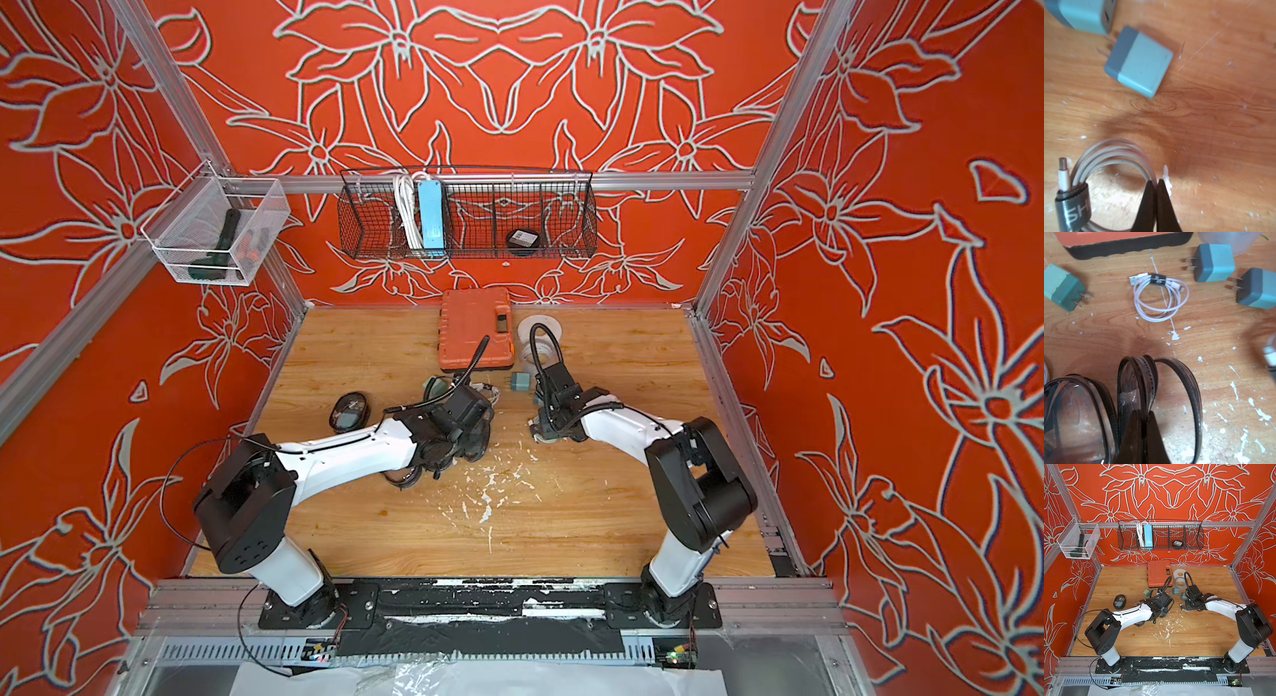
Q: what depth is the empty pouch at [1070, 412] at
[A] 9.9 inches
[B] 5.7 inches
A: [B] 5.7 inches
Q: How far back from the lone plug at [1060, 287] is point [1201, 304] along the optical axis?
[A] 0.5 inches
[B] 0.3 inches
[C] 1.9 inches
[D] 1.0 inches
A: [C] 1.9 inches
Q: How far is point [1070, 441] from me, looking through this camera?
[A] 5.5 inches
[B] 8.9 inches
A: [A] 5.5 inches
